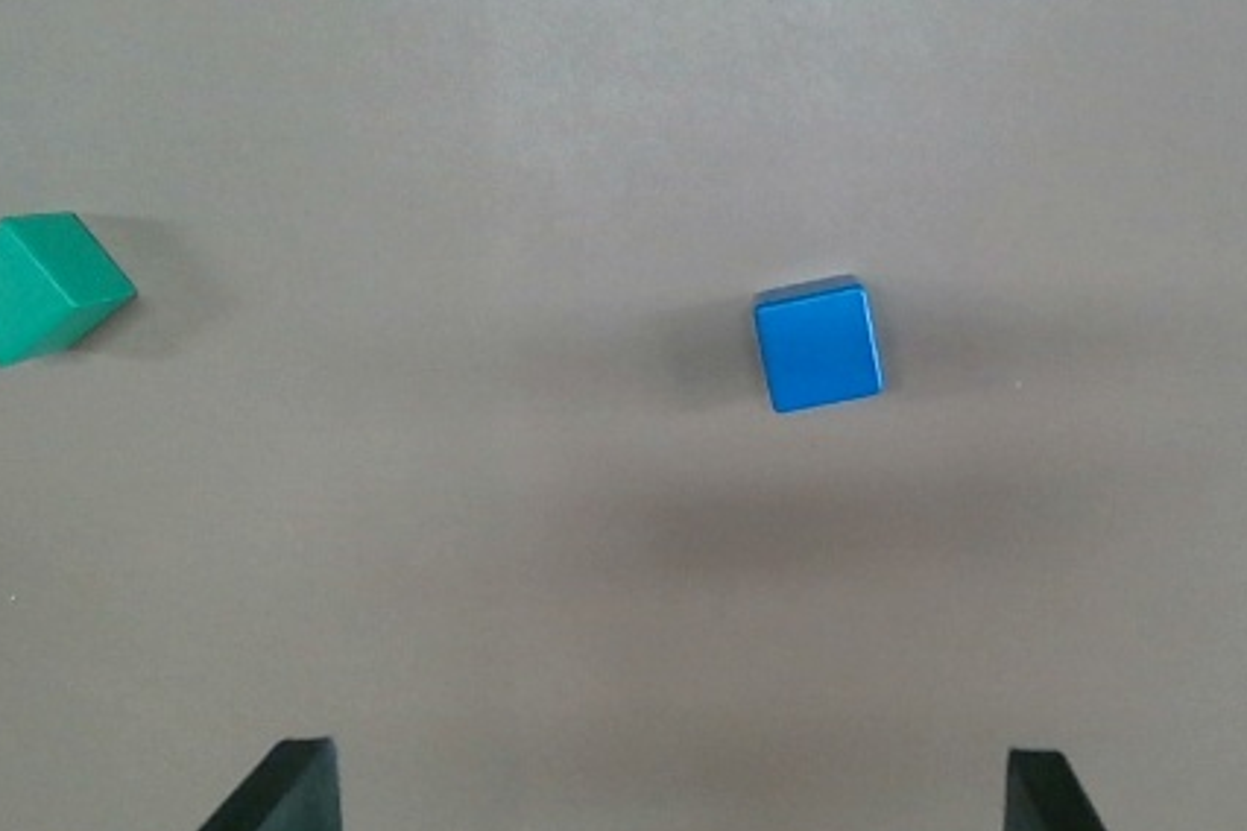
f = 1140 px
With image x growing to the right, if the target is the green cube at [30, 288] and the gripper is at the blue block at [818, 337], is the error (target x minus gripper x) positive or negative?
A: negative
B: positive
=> A
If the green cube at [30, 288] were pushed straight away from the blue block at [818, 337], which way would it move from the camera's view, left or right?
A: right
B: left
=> B
